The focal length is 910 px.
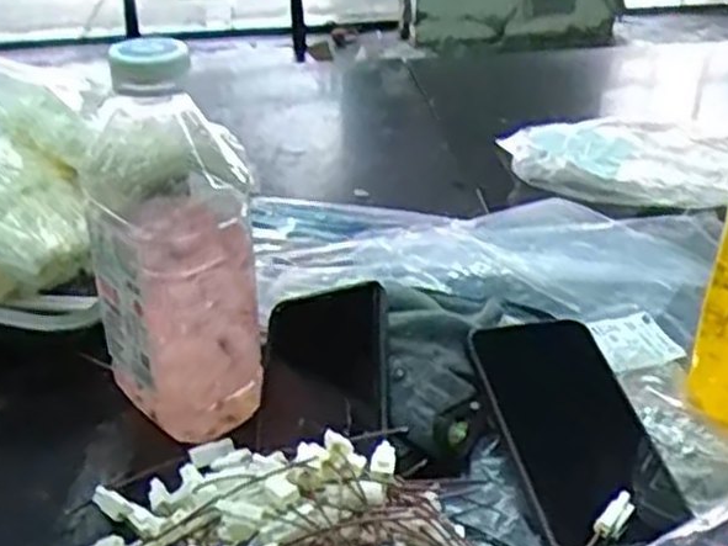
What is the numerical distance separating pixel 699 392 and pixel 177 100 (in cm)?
34.9

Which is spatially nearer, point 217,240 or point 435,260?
point 217,240

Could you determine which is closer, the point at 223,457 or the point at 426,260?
the point at 223,457

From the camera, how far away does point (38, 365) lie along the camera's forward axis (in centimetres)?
59.9

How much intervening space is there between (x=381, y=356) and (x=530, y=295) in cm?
18.2

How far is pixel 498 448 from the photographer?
512mm

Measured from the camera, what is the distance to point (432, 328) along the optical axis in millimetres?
568

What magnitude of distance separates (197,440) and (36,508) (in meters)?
0.097

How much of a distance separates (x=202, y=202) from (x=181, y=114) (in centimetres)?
5.0

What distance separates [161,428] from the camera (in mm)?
539

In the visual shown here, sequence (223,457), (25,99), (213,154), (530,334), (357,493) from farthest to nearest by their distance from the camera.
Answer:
(25,99)
(530,334)
(223,457)
(213,154)
(357,493)

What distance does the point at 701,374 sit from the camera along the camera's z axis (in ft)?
1.790

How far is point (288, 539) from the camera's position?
38.1 cm

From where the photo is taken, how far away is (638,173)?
773 millimetres

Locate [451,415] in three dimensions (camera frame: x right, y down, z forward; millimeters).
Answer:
(49, 81, 512)

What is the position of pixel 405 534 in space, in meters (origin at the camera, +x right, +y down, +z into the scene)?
(0.018, 0.110, 0.382)

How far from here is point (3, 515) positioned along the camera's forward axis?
493 mm

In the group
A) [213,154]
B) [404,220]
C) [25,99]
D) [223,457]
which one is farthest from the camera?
[404,220]

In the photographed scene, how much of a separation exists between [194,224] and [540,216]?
36.7cm

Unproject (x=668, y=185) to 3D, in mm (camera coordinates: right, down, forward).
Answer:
(259, -75, 776)

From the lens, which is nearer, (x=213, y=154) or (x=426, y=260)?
(x=213, y=154)

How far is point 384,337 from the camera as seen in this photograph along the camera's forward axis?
544 mm

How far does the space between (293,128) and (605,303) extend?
45.6 centimetres
